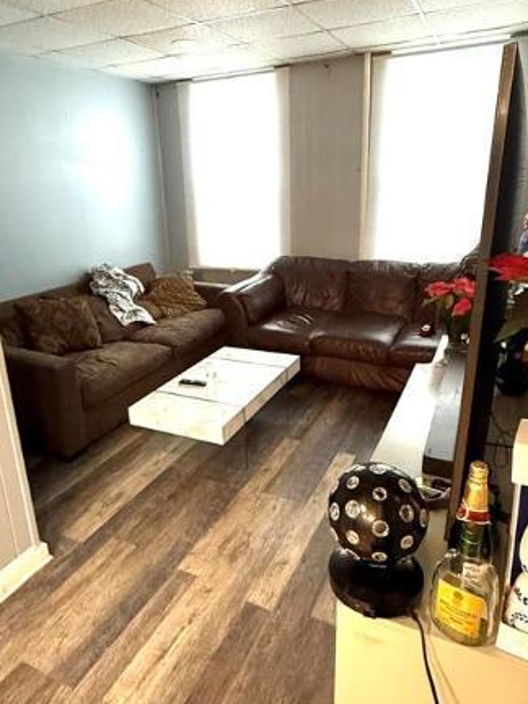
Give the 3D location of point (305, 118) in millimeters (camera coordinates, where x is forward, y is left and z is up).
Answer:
(4030, -352, 2037)

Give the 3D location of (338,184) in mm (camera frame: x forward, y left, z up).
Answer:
(4095, -637, 1471)

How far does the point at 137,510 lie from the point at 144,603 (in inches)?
21.8

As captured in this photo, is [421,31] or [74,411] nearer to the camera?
[74,411]

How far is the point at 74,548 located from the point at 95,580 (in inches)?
9.1

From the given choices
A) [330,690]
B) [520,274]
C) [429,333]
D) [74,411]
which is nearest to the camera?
[520,274]

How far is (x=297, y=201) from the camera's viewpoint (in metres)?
4.29

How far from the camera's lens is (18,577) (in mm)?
1886

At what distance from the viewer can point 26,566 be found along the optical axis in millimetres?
1916

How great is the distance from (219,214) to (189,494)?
3.07 meters

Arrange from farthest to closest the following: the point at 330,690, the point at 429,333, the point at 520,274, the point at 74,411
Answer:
the point at 429,333 → the point at 74,411 → the point at 330,690 → the point at 520,274

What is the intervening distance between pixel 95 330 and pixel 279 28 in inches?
90.9

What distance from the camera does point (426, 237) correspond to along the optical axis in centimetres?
400

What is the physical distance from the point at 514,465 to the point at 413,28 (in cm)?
331

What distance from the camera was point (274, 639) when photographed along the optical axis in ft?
5.53

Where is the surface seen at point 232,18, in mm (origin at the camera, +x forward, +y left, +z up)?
(2663, 188, 1944)

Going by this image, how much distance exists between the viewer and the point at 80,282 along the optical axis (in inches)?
153

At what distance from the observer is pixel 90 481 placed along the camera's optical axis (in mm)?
2539

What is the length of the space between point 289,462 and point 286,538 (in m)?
0.59

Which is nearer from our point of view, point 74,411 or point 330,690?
point 330,690

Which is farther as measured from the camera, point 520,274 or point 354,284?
point 354,284

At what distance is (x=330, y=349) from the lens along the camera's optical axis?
137 inches

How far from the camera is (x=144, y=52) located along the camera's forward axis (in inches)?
130
